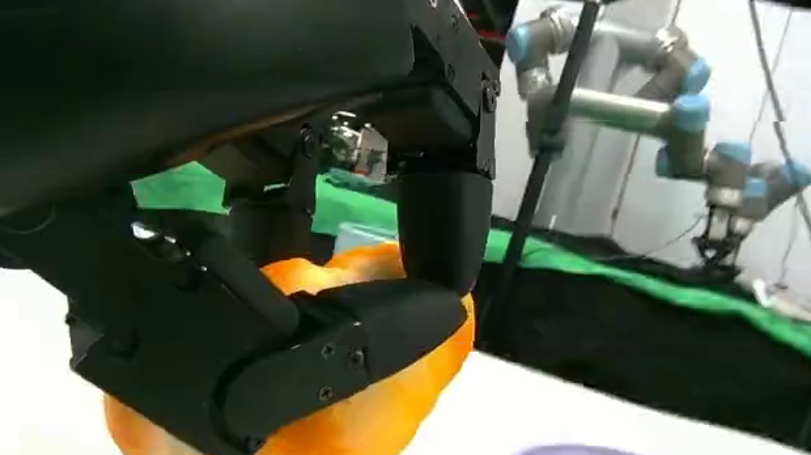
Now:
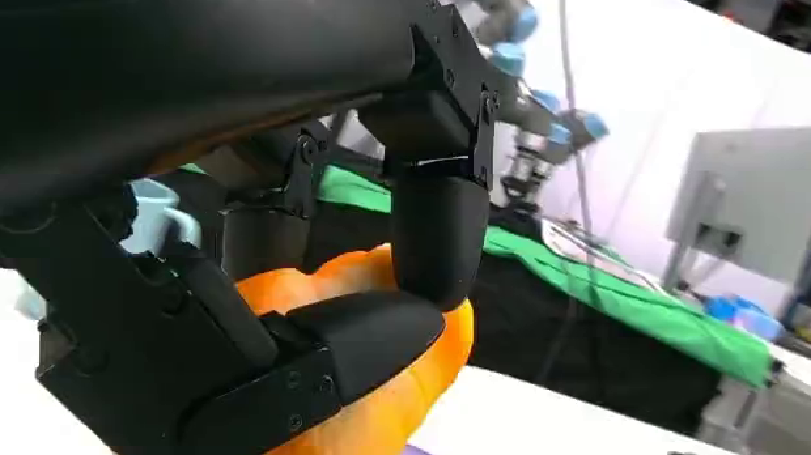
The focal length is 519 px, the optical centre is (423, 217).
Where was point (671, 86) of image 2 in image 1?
out of view
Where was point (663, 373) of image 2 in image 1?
out of view
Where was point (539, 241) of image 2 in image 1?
[754, 303]
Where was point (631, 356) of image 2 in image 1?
out of view
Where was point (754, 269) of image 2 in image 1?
out of view
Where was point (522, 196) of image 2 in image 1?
[720, 257]
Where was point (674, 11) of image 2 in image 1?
out of view
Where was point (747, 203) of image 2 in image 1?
out of view
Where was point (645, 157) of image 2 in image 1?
out of view
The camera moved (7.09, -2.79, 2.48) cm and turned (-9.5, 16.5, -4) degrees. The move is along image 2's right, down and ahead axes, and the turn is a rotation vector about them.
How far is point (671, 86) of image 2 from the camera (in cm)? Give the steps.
Same point in image 1: out of view, so can't triangulate
Depth by eye ≈ 205.5 cm
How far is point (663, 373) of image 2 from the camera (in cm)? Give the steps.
Same point in image 1: out of view, so can't triangulate
Depth by eye ≈ 80.3 cm
